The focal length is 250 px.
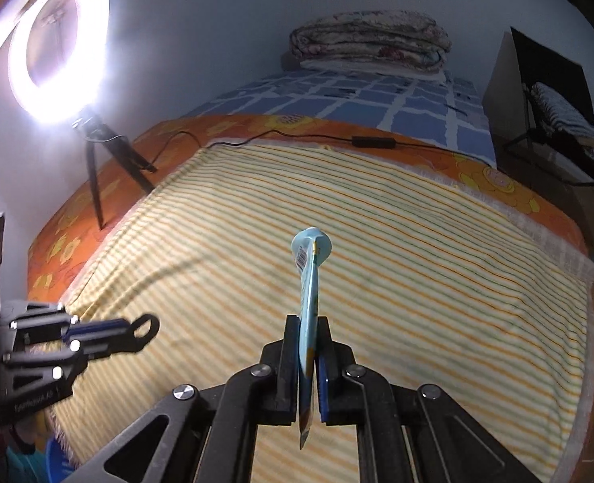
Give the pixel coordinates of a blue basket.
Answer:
(57,460)

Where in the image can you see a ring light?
[59,46]

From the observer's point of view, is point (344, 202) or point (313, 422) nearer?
point (313, 422)

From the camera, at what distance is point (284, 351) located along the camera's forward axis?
8.5 centimetres

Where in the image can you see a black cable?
[373, 141]

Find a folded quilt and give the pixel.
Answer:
[369, 42]

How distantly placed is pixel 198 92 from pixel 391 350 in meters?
1.071

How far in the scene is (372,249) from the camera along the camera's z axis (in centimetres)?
21.2

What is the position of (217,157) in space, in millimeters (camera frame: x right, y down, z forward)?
(-125, -135, 363)

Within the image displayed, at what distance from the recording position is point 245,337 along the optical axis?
0.176 meters

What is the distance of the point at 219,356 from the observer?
0.168m

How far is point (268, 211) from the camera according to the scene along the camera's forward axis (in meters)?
0.260

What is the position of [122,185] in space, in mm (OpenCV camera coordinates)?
(-373, -126, 426)

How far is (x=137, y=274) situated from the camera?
0.757 feet

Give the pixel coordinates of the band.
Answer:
(146, 326)

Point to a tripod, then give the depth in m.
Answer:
[121, 153], 0.290 m

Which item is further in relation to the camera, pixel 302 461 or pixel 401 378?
pixel 401 378

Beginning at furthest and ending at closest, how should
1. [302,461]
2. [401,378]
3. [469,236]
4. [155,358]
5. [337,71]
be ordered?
1. [337,71]
2. [469,236]
3. [155,358]
4. [401,378]
5. [302,461]

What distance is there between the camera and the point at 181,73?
71.8 cm

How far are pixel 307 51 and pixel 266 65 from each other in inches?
9.08

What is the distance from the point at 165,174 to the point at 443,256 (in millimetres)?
451

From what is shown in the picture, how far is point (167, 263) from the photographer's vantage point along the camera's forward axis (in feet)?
0.760

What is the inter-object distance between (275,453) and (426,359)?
0.405 ft
